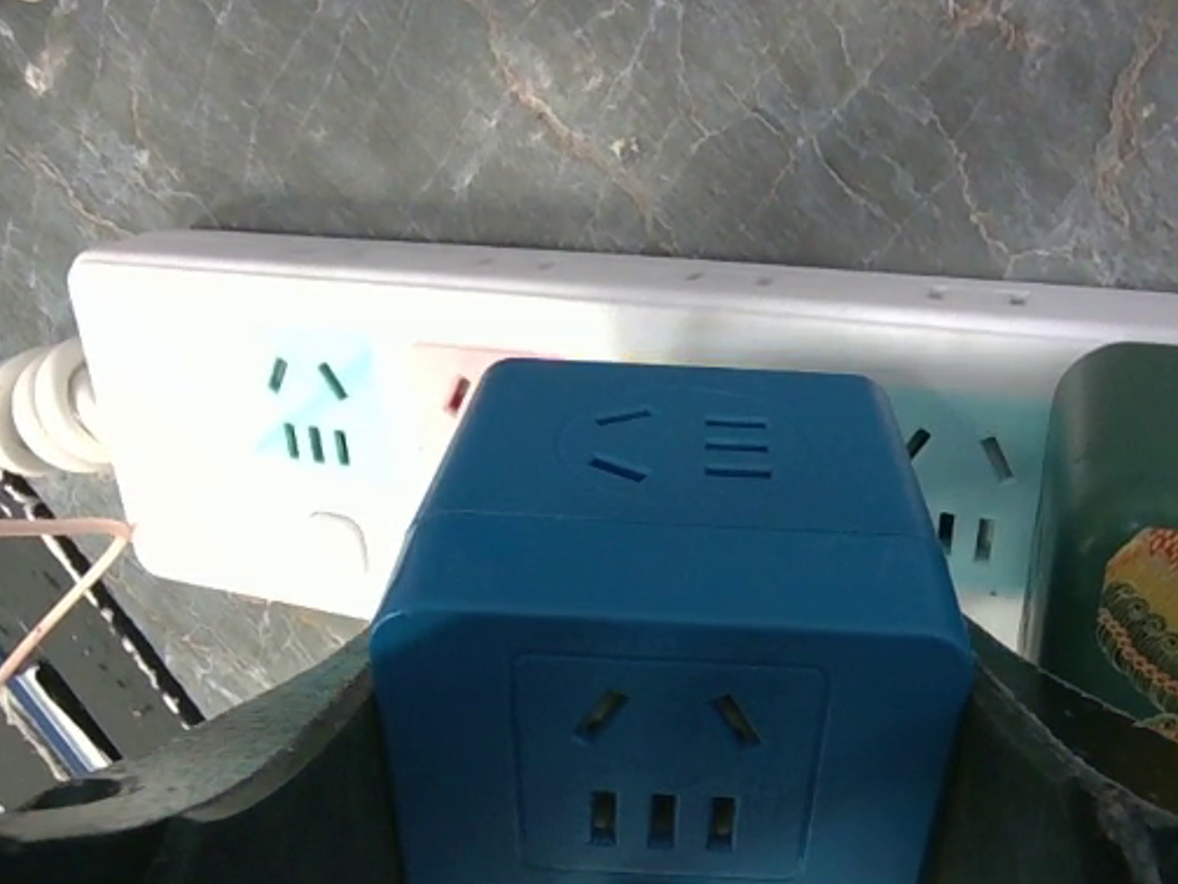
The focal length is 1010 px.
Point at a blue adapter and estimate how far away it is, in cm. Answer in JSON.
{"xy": [669, 637], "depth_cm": 9.6}
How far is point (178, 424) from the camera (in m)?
0.217
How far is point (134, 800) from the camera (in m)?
0.071
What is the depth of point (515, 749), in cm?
10.3
